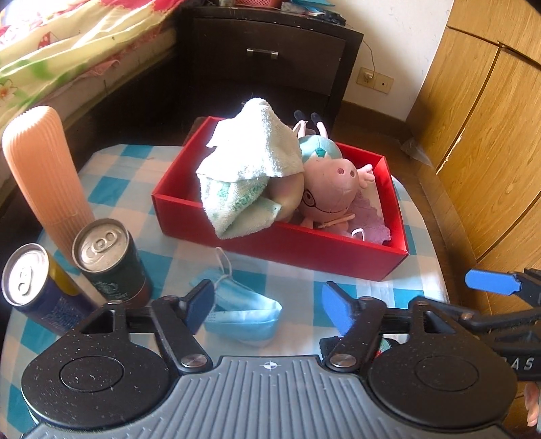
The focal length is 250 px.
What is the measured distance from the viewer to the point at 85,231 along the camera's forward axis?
169 mm

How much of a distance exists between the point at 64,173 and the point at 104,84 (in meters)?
0.34

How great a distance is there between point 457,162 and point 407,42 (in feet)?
1.93

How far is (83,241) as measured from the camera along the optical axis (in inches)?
6.43

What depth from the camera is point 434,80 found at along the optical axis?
0.77 m

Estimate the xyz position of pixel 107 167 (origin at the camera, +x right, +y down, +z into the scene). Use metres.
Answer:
(-0.261, -0.098, 0.338)

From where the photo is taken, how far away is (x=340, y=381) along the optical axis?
5.2 centimetres

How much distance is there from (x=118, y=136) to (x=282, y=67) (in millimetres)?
477

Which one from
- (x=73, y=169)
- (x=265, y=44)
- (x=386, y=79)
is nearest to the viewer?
(x=73, y=169)

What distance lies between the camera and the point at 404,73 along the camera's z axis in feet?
2.83

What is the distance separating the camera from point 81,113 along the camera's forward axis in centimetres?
32.9

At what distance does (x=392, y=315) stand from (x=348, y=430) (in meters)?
0.06

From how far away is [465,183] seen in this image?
62.1 cm

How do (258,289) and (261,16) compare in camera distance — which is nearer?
(258,289)

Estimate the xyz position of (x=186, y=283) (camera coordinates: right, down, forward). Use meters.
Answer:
(-0.088, 0.058, 0.254)

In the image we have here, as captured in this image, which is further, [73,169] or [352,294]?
[352,294]

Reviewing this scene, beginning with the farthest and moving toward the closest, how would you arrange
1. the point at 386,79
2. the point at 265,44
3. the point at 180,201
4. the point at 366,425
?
the point at 386,79 > the point at 265,44 > the point at 180,201 > the point at 366,425

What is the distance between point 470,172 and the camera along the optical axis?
59.5 cm

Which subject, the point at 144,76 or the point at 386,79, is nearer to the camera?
the point at 144,76

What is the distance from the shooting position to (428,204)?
833 millimetres

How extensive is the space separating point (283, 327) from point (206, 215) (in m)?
0.14

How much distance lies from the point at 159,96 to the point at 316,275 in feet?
2.14

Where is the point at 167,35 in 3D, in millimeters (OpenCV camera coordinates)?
(-288, -545, 513)
